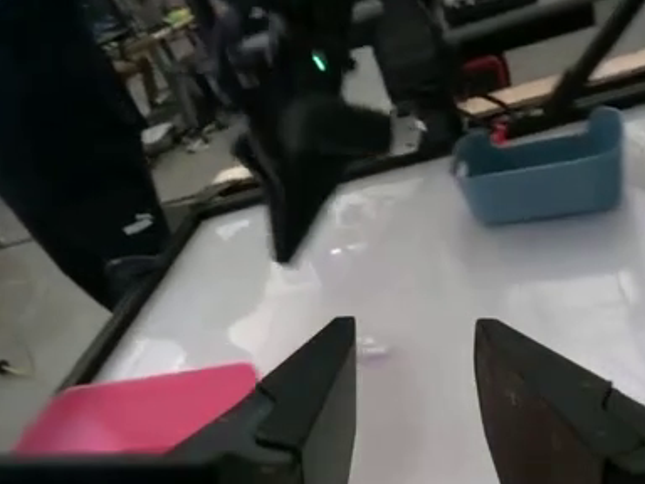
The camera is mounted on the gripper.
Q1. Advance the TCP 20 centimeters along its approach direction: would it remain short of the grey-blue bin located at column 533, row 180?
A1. Yes

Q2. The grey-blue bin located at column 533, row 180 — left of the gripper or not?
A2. No

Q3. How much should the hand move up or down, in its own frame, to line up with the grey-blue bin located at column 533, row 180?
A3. Down 5.2 centimeters

